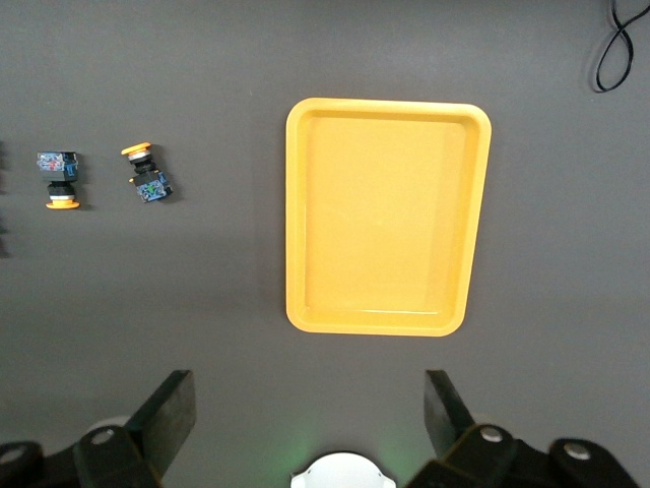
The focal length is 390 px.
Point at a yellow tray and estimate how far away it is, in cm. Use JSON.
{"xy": [386, 107], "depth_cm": 50.4}
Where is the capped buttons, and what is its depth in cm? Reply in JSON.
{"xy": [59, 178], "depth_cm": 53.5}
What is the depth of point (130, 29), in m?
0.505
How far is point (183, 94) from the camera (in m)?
0.527
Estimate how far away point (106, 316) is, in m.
0.627
